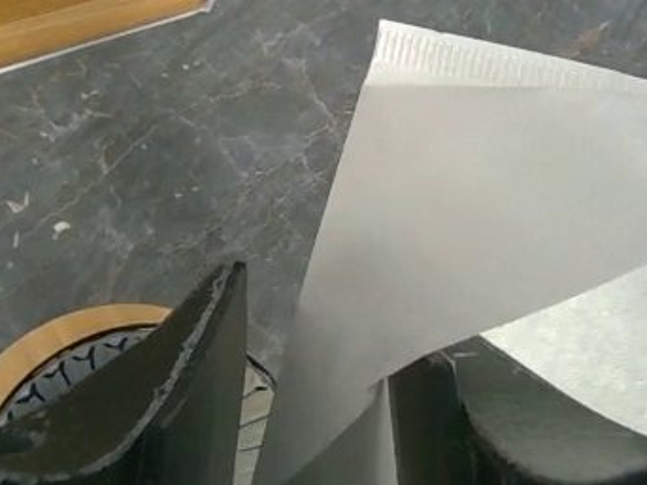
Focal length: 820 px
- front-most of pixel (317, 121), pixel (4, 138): Pixel (4, 138).
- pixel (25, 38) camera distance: 0.43 m.
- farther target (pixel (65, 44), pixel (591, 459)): Pixel (65, 44).
